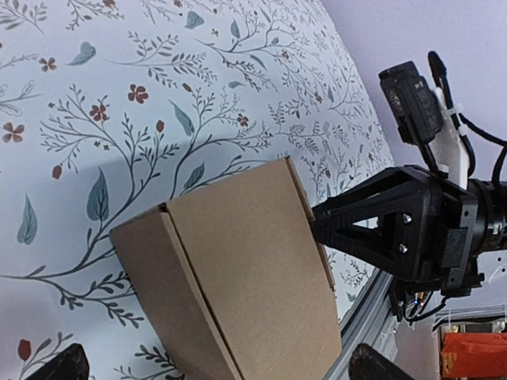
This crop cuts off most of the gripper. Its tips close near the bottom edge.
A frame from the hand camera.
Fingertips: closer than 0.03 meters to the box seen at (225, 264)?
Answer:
Nope
